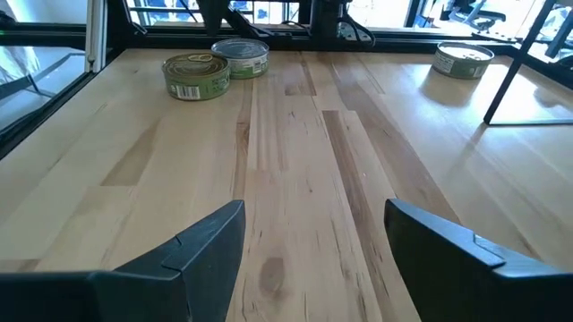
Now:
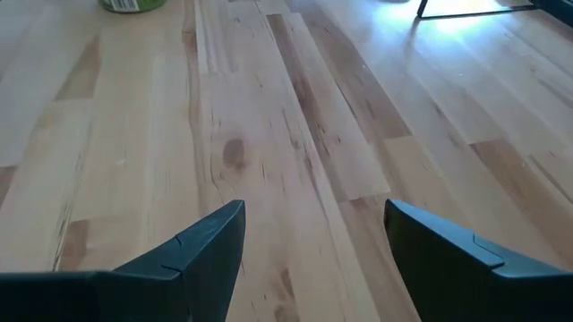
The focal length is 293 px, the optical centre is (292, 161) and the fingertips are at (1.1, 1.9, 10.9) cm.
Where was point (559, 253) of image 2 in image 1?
out of view
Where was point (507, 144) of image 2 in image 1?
out of view
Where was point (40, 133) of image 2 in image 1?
[76, 221]
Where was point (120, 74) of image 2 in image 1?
[168, 163]
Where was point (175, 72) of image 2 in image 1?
[222, 165]
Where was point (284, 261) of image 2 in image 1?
out of view
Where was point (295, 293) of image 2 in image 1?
out of view
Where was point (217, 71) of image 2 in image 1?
[265, 168]
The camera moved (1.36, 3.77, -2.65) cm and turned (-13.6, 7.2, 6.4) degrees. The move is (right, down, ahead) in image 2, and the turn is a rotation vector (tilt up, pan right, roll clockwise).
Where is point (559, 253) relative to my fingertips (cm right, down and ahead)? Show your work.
Match in image 1: out of view, so can't triangulate
Depth ≈ 19.3 cm
Right of the camera ≈ 17.8 cm
Down from the camera ≈ 6.1 cm
Offset = (right, down, depth) - fingertips = (17.8, 6.1, 19.3) - (1.1, 1.9, 10.9) = (16.7, 4.2, 8.4) cm
Would closing now pinch that exact spot? no
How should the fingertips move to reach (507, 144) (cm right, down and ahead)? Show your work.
Match in image 1: out of view, so can't triangulate
Depth ≈ 25.3 cm
Right of the camera ≈ 18.8 cm
Down from the camera ≈ -1.5 cm
Offset = (right, down, depth) - fingertips = (18.8, -1.5, 25.3) - (1.1, 1.9, 10.9) = (17.7, -3.4, 14.4) cm
Would closing now pinch that exact spot? no
